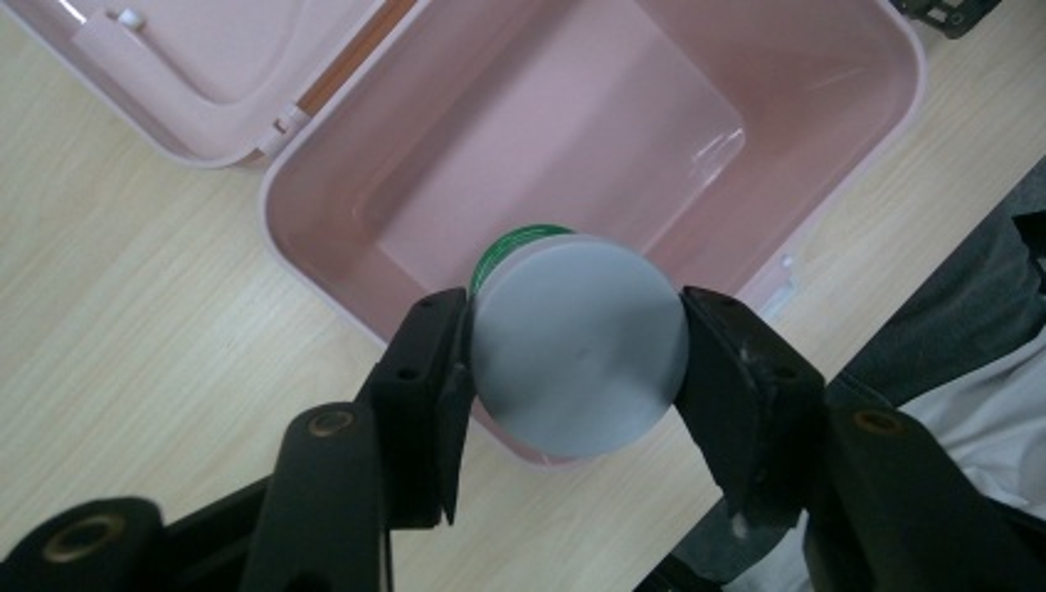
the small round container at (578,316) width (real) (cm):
4
